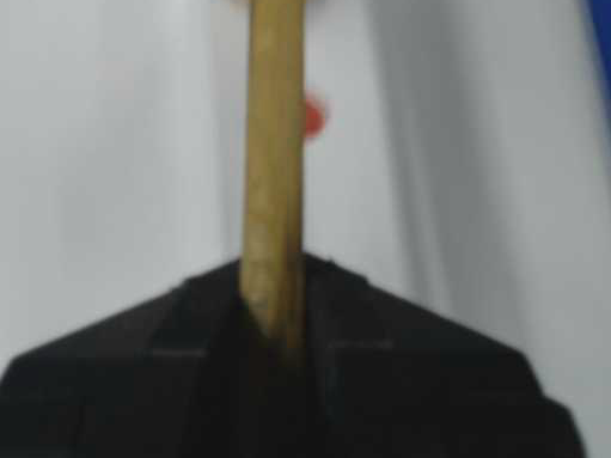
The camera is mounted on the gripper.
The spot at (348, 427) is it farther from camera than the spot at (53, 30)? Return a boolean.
false
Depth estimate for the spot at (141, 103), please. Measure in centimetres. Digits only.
25.3
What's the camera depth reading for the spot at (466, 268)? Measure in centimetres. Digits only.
25.1
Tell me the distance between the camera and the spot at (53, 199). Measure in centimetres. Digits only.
24.2
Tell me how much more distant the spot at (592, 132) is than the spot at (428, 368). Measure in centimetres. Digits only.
18.7
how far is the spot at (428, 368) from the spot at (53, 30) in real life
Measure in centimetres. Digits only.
21.6
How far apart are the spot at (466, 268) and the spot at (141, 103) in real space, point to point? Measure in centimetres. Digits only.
11.8
